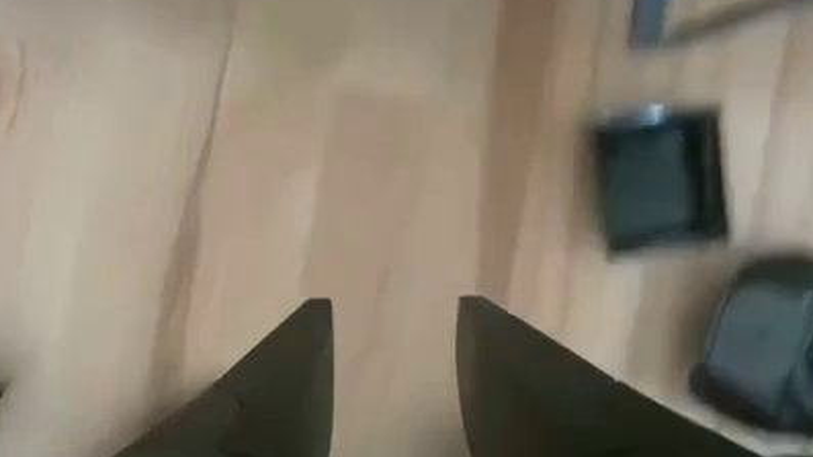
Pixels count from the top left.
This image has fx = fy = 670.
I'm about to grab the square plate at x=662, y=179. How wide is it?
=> Approximately 58 millimetres.
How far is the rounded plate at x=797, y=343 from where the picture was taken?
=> Depth: 291 millimetres.
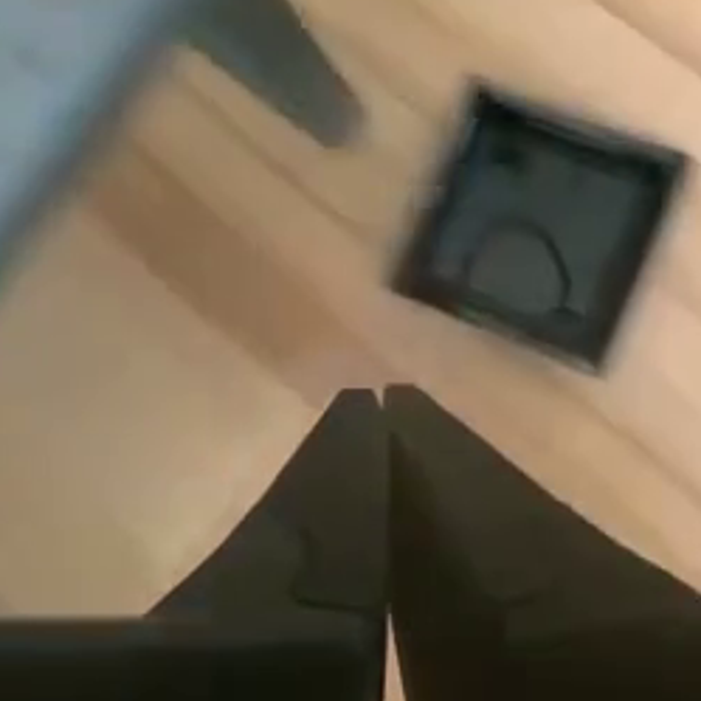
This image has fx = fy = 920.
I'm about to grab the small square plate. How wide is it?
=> Approximately 60 millimetres.
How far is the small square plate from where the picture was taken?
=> Depth: 253 millimetres.
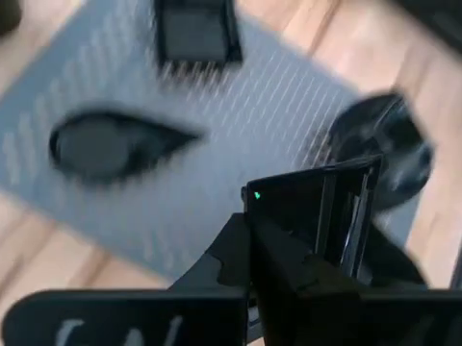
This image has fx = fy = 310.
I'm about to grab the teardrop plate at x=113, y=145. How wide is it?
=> Approximately 42 millimetres.
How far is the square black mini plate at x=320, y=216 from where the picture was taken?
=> Depth: 121 millimetres.
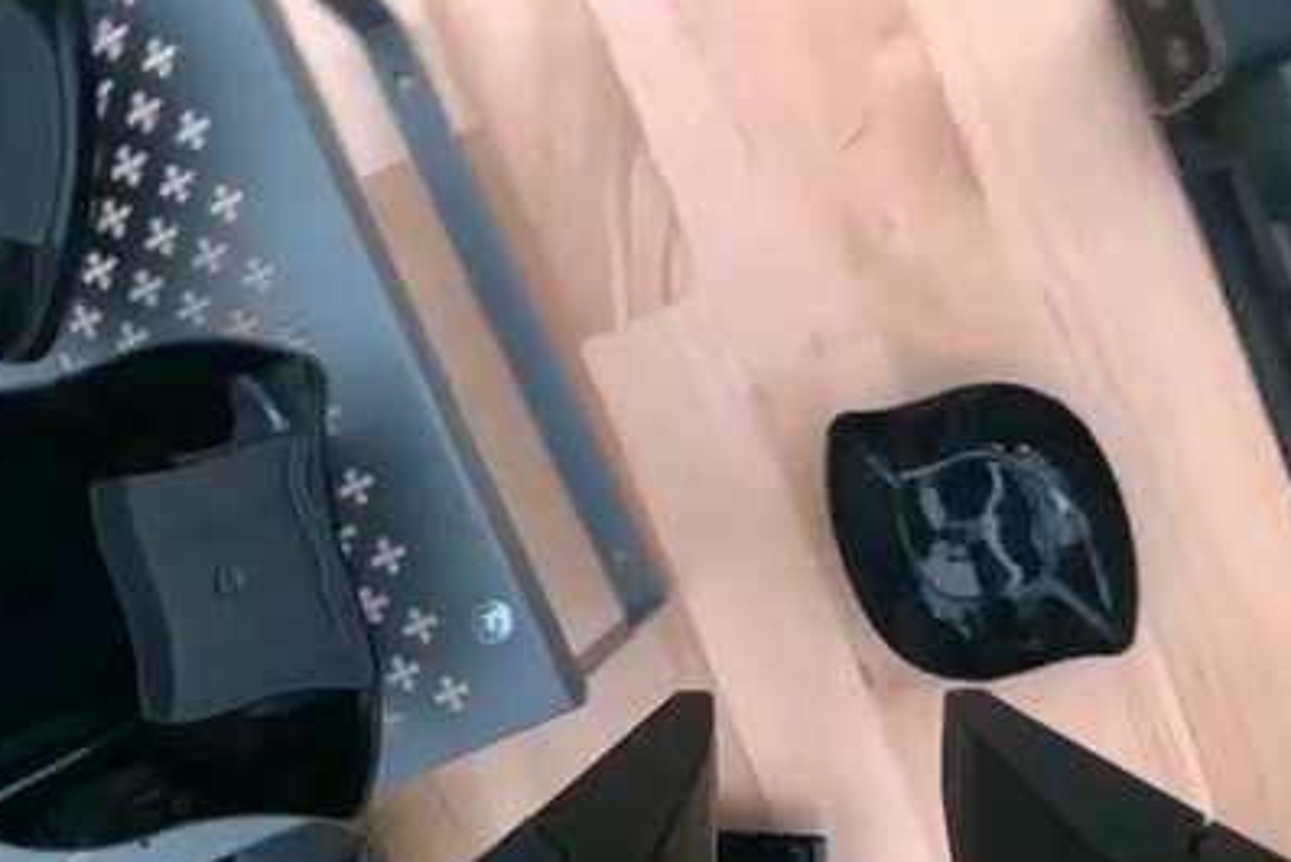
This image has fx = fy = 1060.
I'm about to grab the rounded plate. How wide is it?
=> Approximately 89 millimetres.
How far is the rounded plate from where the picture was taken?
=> Depth: 328 millimetres.
